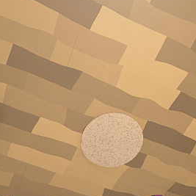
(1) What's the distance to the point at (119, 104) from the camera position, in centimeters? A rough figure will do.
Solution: It's 35cm away.
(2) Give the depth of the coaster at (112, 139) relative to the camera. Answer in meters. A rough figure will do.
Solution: Around 0.36m.
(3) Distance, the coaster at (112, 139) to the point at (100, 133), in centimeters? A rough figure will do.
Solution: approx 2cm
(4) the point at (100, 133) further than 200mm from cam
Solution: Yep
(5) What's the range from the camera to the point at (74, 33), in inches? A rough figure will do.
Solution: Roughly 12in from the viewpoint.
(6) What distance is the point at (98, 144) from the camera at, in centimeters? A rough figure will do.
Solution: 36cm or so.
